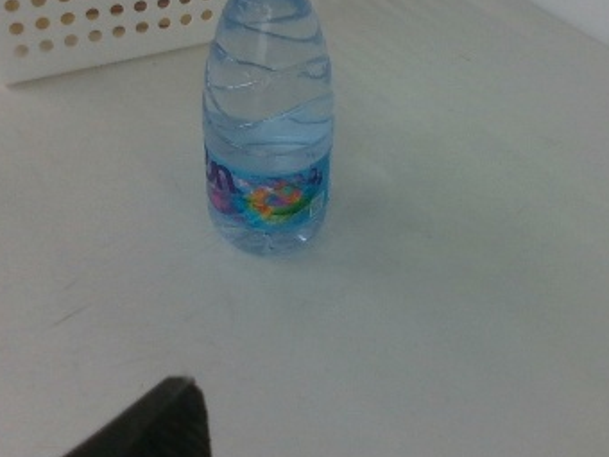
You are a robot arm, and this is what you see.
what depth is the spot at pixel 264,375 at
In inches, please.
Maybe 15.5 in.
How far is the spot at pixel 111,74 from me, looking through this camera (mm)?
It's roughly 569 mm from the lens.
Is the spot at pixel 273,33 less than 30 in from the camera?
yes
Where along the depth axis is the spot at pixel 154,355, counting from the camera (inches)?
About 15.8 in.
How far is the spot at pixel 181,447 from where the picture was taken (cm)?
Roughly 10.8 cm.
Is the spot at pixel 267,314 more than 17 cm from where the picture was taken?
yes
